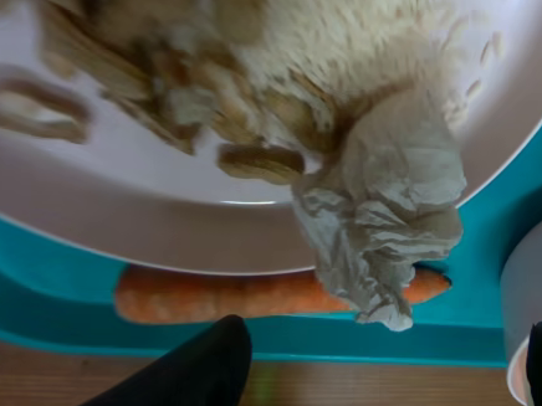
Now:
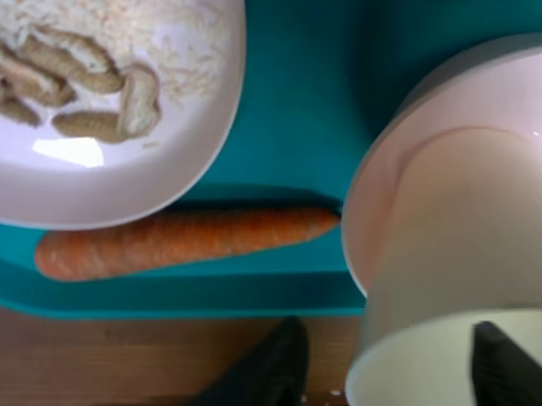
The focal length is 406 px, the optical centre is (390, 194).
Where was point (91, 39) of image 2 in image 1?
[336, 95]
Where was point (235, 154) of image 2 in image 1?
hidden
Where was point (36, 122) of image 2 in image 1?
[194, 149]
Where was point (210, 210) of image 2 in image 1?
hidden
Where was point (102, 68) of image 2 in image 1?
[326, 123]
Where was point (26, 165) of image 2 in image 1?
[142, 188]
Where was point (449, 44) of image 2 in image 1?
out of view
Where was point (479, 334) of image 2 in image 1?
on the gripper
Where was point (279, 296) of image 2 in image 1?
[346, 342]
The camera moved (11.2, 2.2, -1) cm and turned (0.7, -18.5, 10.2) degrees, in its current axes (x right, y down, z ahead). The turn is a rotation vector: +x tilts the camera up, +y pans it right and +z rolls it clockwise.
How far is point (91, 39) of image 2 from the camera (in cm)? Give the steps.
In image 1: (336, 95)
Lens distortion: small
Without the rotation = (336, 95) rotated by (-0.7, 18.5, -10.2) degrees = (451, 99)
Parallax in x = 451 - 91 = 360 px
Pixels from centre = 451 - 390 = 61 px
Depth = (focal length * move right - pixels from centre * move ahead) / parallax = (406 * 11.2 - 61 * (-1)) / 360 = (4547.2 - (-61)) / 360 = 4608.2 / 360 = 12.8 cm
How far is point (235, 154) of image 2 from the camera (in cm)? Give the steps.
In image 1: hidden, so can't triangulate
Depth by eye: about 16.4 cm
